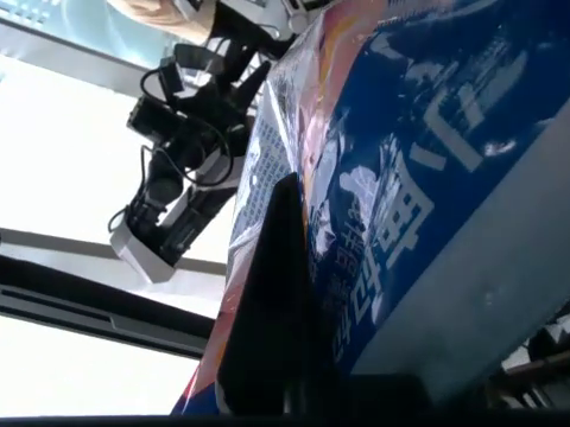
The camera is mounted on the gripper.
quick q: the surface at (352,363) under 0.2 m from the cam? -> yes
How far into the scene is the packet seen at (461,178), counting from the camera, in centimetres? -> around 5.3 cm
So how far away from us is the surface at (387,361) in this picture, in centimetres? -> around 6.7 cm
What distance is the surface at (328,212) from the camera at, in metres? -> around 0.080 m
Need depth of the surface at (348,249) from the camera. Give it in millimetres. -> around 75 mm
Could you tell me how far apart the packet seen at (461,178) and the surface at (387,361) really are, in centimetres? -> around 3.4 cm
